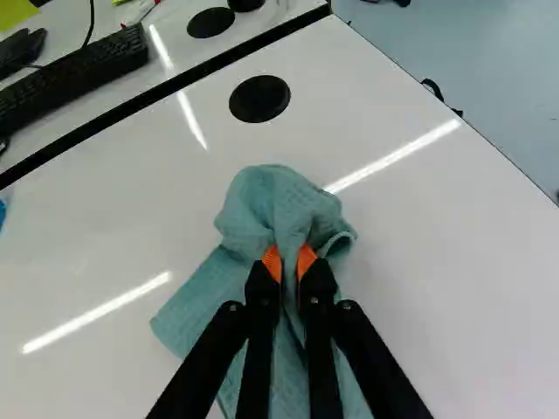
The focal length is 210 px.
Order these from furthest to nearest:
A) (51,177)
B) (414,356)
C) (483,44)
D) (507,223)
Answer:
(483,44) > (51,177) > (507,223) > (414,356)

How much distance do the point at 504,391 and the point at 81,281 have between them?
1.393 feet

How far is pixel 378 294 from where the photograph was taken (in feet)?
0.635

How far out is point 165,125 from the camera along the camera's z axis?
0.304 metres

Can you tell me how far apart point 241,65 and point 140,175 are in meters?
0.229

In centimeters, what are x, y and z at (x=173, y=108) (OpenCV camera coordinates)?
(-17.4, -16.5, 31.4)

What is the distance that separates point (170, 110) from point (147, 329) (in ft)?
0.976

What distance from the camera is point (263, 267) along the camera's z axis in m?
0.129

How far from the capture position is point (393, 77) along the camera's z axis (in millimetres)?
281

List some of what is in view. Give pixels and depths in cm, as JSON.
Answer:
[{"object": "round black cap", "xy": [258, 99], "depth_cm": 29.6}]

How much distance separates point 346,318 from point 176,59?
1.498 ft

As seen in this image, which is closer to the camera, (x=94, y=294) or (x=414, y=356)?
(x=414, y=356)

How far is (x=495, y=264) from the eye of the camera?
189 mm

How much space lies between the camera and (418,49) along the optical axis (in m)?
1.338

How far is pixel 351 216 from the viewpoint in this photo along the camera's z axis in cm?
22.3

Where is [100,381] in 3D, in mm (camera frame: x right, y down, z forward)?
(-185, 162, 197)

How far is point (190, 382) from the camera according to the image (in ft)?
0.280

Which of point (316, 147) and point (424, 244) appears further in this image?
point (316, 147)
